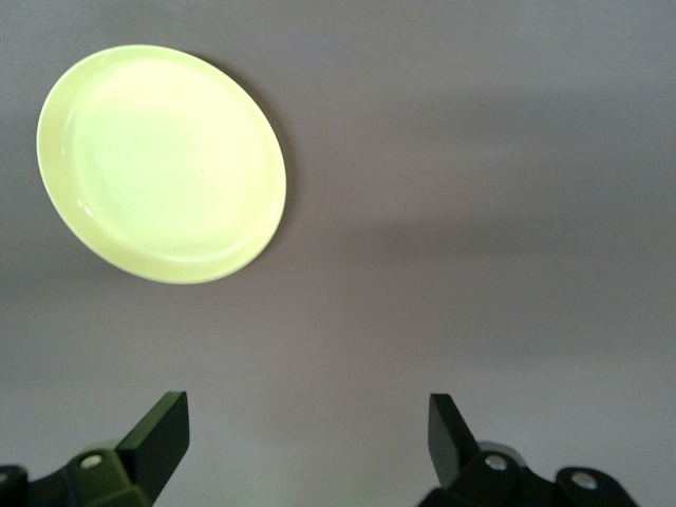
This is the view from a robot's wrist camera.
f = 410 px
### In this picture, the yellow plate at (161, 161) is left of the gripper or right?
Left

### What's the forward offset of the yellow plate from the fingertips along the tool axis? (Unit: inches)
6.8 inches

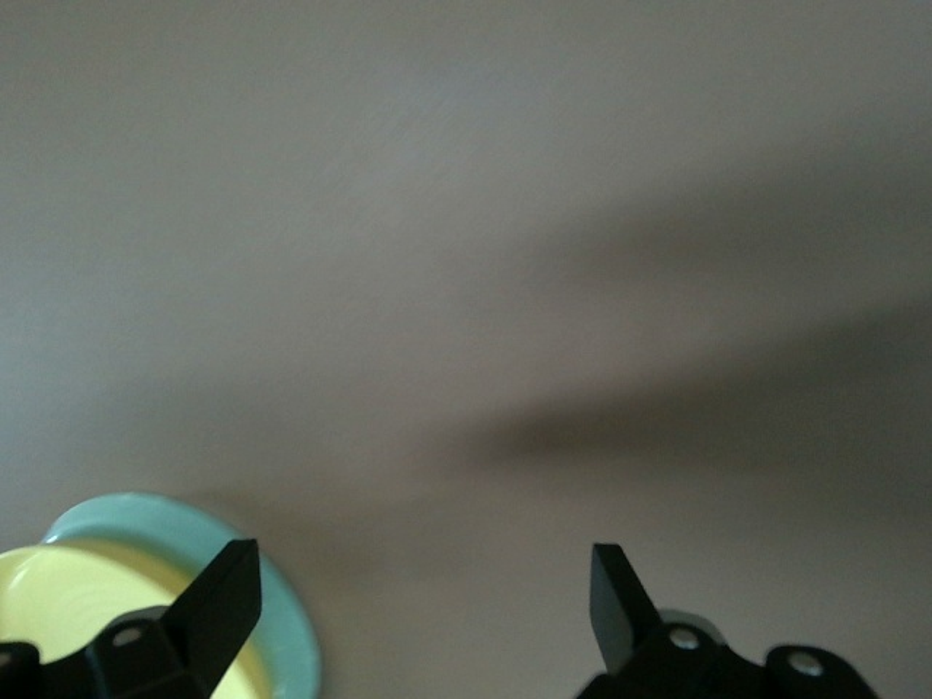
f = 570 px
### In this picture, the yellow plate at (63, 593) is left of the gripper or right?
Left

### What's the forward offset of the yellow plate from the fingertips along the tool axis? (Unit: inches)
4.3 inches

